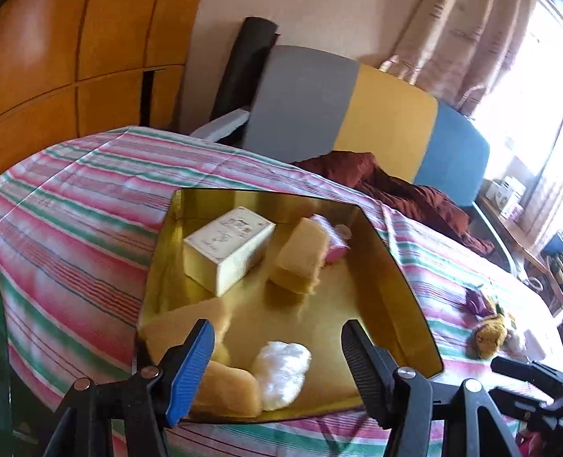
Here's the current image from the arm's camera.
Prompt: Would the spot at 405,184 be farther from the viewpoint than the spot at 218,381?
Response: yes

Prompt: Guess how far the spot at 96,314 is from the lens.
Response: about 19.0 centimetres

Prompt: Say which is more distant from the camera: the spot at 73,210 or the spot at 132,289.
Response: the spot at 73,210

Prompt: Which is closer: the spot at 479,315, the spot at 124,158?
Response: the spot at 479,315

